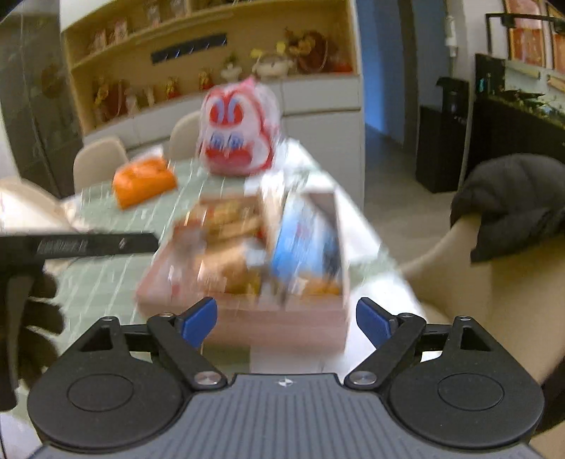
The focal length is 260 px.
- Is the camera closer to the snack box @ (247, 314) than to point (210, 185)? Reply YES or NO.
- YES
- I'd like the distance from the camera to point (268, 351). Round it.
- 23 cm
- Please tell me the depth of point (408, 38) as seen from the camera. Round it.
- 195 cm
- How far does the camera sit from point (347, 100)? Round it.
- 122 cm
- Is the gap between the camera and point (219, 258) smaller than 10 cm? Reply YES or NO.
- NO
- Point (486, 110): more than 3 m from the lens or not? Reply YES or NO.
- NO
